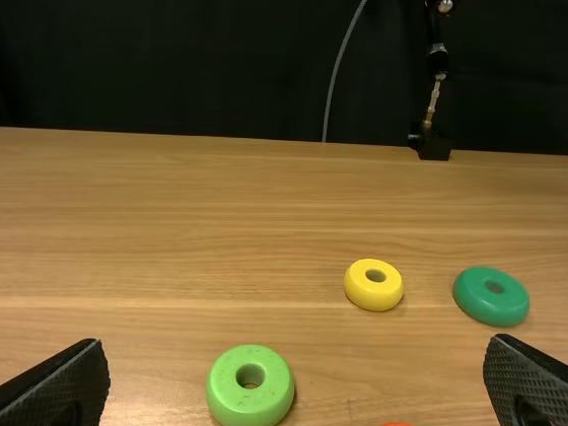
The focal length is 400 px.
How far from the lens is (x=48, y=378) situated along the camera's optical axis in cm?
6.7

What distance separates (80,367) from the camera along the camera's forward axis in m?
0.072

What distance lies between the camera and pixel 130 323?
28.8cm

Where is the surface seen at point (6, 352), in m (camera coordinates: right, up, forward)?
(-0.182, -0.092, 0.259)

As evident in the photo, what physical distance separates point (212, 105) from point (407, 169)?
33.2 centimetres

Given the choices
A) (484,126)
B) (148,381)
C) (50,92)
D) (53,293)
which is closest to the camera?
(148,381)

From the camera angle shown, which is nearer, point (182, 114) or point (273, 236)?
point (273, 236)

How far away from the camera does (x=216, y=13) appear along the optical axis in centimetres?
59.3

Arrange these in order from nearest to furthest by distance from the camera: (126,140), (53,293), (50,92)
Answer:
1. (53,293)
2. (126,140)
3. (50,92)

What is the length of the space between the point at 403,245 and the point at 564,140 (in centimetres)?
56.8

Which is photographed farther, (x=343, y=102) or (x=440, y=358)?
(x=343, y=102)

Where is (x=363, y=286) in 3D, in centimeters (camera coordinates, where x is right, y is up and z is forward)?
(6.3, -5.8, 31.1)

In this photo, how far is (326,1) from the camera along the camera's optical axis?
23.26 inches

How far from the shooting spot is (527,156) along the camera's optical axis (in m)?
0.638

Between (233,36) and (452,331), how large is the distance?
0.519 meters

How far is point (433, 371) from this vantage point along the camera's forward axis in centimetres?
27.0

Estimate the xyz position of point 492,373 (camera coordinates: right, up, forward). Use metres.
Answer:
(0.041, -0.032, 0.077)

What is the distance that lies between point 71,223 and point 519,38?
72.3cm

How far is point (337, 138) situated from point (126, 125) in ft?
1.189

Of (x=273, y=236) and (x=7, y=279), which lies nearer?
(x=7, y=279)

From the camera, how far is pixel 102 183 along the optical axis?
460mm

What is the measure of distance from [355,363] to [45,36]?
64.3cm

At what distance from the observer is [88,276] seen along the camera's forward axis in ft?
1.070
